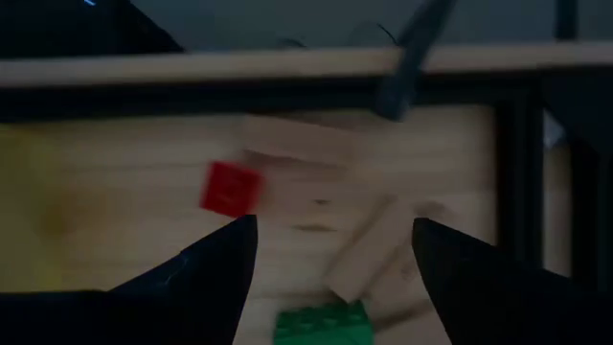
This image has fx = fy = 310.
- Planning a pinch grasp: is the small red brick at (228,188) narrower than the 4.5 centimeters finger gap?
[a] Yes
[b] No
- [a]
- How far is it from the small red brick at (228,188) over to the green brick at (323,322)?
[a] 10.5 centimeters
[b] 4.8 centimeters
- [a]
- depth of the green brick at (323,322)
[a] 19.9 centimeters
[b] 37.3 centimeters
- [a]
